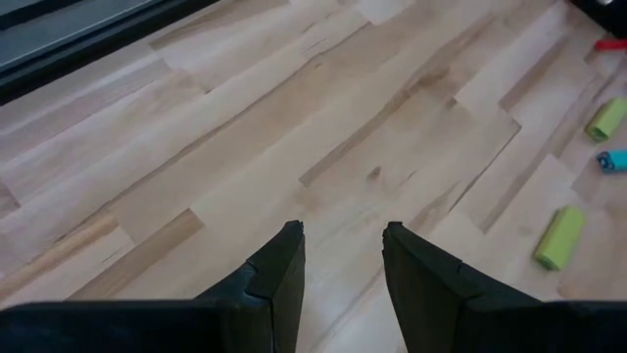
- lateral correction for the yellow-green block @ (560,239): Right.
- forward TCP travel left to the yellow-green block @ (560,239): 0.198 m.
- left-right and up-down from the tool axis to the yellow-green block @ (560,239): 0.250 m right, then 0.119 m down.
